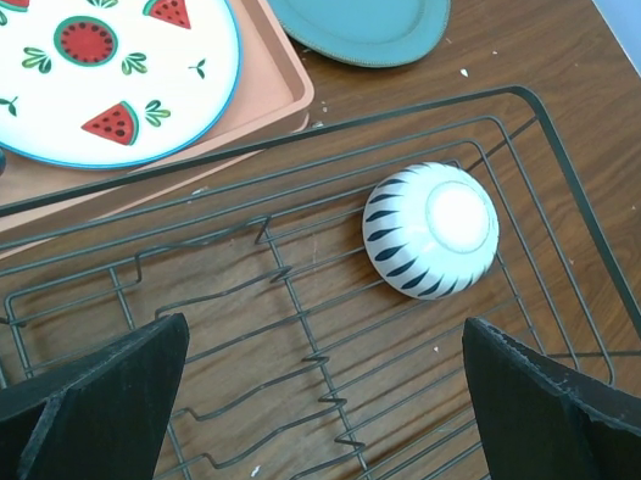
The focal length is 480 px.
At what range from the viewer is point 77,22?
350 mm

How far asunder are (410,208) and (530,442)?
0.262m

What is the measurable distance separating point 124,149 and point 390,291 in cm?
23.0

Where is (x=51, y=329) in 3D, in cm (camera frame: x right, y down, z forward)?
(-17.4, 5.8, 31.6)

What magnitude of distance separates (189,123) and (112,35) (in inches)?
3.41

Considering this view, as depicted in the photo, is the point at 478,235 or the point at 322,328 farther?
the point at 322,328

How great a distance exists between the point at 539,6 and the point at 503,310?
386 millimetres

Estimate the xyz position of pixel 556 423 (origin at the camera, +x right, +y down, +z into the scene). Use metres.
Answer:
(0.041, 0.032, 0.080)

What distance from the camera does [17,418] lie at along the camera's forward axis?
75 millimetres

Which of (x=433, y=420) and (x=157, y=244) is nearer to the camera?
(x=157, y=244)

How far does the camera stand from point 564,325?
44.8 centimetres

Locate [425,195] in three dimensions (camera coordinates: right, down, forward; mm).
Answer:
(78, -33, 347)

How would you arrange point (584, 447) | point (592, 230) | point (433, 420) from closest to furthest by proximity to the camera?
point (584, 447) → point (592, 230) → point (433, 420)

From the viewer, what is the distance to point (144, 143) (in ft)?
1.110

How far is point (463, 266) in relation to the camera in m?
0.344

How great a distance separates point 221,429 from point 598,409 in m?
0.300

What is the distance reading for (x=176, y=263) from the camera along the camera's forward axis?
0.352 metres

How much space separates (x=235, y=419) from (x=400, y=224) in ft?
0.594

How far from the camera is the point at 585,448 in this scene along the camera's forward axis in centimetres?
7.0

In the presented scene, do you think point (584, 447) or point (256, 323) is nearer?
point (584, 447)

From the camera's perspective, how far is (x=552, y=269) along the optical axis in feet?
1.513

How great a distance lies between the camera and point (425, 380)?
387 millimetres

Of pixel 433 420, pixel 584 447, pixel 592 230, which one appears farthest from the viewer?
pixel 433 420
